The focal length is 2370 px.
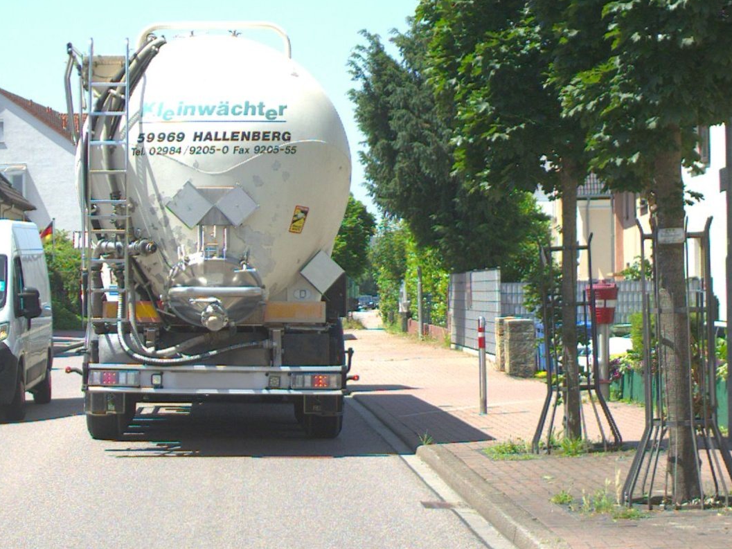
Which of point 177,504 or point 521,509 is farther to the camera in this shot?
point 177,504

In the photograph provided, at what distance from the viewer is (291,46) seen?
21.0 m

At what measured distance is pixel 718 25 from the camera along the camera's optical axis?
43.9 ft

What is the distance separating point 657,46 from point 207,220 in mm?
7498

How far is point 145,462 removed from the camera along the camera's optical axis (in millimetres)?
20128

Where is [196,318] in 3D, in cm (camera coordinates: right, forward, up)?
(-152, 2118, -39)

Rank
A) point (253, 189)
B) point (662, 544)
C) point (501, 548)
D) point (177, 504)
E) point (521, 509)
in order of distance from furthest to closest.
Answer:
point (253, 189)
point (177, 504)
point (521, 509)
point (501, 548)
point (662, 544)

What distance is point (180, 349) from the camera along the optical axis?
21.1 meters

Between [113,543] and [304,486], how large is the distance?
4308 millimetres

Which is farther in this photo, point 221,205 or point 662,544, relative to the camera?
point 221,205

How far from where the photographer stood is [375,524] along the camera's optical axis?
15091 mm

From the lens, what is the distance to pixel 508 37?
743 inches

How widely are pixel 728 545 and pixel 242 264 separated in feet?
27.8

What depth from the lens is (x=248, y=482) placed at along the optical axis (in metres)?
18.5

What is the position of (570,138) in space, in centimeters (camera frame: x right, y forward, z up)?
(161, 1888, 106)

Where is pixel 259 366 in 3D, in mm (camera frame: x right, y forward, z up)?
(-945, 20984, -810)

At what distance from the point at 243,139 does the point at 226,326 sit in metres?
1.62

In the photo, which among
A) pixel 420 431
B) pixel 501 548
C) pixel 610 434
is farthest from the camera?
pixel 420 431

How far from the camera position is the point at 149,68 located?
68.4 ft

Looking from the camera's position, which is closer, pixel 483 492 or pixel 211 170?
pixel 483 492

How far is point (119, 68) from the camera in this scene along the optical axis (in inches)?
836

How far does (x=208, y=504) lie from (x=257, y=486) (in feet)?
5.00

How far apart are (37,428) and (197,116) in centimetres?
606
